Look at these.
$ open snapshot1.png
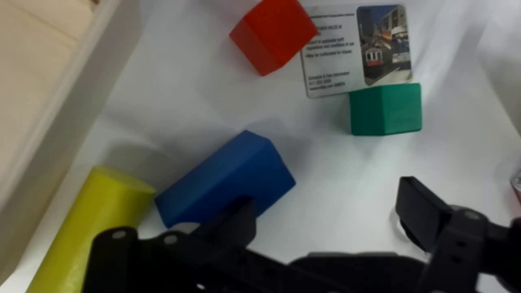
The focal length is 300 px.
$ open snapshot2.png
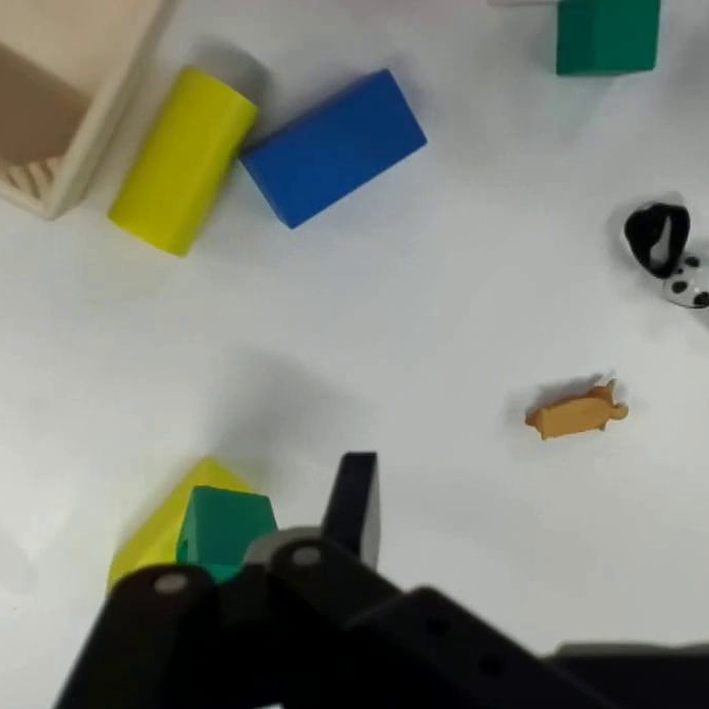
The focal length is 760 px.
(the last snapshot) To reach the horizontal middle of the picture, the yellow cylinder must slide right.
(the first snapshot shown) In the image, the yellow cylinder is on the left.
